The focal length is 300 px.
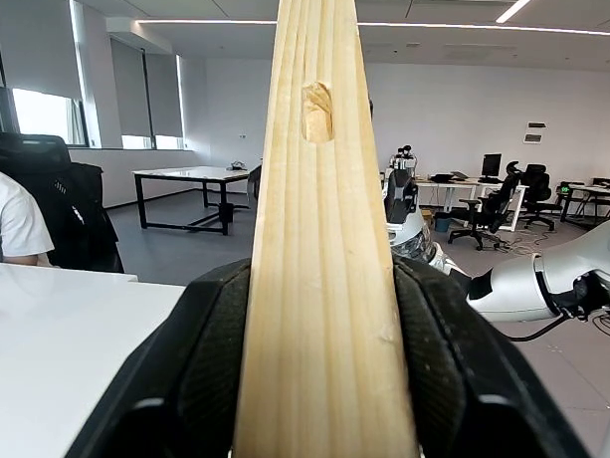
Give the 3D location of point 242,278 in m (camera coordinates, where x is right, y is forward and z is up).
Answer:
(-0.017, 0.081, -0.013)

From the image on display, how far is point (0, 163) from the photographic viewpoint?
1078mm

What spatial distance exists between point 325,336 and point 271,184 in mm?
52

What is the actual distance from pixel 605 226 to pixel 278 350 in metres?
0.37

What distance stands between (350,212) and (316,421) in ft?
0.18

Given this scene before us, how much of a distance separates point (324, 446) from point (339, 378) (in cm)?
1.5

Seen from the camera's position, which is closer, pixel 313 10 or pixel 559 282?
pixel 313 10

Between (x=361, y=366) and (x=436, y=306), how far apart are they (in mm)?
23

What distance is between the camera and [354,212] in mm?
92

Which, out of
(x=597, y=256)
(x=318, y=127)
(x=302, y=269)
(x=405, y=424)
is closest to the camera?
(x=405, y=424)

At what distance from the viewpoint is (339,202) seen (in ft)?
0.31

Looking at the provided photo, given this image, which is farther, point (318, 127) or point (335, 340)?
point (318, 127)

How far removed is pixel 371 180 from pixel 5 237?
1.22 metres

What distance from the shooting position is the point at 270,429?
64 millimetres

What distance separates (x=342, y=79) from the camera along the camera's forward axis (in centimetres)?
11.8

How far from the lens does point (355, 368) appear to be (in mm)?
70

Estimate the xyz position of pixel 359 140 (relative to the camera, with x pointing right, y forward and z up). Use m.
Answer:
(0.019, 0.104, 0.030)

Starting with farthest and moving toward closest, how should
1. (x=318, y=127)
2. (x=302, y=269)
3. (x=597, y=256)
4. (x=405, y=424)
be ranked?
(x=597, y=256) → (x=318, y=127) → (x=302, y=269) → (x=405, y=424)

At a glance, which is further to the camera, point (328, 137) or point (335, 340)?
point (328, 137)

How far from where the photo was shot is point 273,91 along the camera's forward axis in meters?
0.12

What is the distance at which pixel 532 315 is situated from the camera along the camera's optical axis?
319 mm

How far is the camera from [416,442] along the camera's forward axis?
0.208 feet

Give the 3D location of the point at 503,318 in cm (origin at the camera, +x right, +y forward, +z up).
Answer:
(22.9, 33.9, -10.3)
